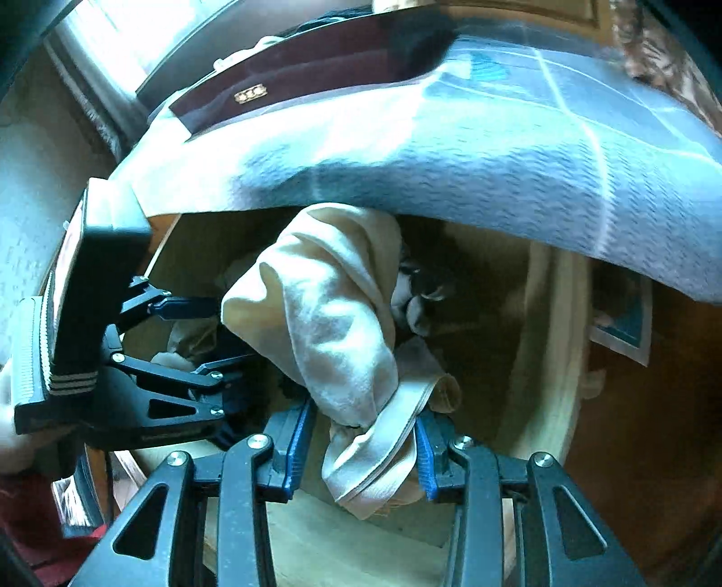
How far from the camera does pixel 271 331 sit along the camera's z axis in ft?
0.31

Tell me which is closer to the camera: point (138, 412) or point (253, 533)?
point (253, 533)

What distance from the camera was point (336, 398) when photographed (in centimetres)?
8.9

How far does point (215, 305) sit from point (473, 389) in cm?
18.2

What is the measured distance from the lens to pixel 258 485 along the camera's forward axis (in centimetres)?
6.1

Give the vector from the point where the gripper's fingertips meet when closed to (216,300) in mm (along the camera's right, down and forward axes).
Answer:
(-99, -46, 46)

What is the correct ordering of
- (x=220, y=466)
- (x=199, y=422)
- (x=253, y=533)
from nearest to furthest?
(x=253, y=533), (x=220, y=466), (x=199, y=422)

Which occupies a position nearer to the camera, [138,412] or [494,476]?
[494,476]

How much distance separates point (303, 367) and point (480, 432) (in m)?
0.13

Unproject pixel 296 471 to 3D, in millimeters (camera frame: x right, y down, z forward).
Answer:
(-18, 46, 71)

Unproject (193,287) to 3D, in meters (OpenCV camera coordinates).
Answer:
(-0.144, -0.023, 0.212)

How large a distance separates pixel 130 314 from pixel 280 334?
104 mm

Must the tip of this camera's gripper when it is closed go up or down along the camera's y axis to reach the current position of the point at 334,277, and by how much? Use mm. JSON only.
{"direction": "up", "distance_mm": 49}

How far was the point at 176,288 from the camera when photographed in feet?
0.65

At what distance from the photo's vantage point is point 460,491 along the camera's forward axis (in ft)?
0.20

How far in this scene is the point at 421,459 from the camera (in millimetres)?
77

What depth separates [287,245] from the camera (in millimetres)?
93

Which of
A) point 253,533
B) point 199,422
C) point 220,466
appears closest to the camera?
point 253,533

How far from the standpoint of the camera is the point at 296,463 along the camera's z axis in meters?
0.07

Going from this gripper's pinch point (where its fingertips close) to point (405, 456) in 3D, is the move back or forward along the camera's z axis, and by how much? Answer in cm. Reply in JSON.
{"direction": "back", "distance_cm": 4.4}

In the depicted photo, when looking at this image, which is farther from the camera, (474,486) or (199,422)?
(199,422)

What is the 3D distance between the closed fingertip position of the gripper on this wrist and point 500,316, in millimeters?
112

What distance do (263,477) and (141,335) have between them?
0.20 metres

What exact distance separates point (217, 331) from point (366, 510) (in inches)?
7.68

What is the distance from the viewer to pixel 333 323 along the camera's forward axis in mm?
88

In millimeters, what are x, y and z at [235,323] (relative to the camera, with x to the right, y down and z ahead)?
(-46, 3, 97)
